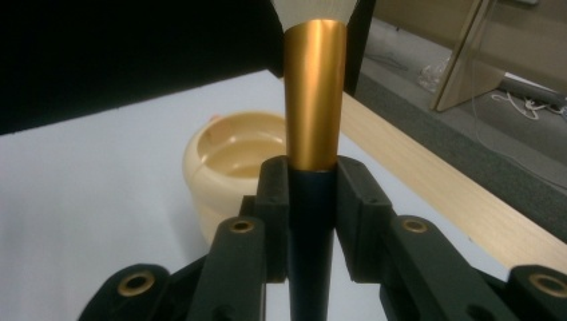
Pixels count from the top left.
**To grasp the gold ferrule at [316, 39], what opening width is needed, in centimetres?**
Something like 1.7 centimetres.

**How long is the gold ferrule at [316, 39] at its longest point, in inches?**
1.7 inches or so.

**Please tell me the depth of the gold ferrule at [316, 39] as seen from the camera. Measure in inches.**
3.1 inches.

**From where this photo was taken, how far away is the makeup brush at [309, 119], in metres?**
It's about 0.083 metres away.

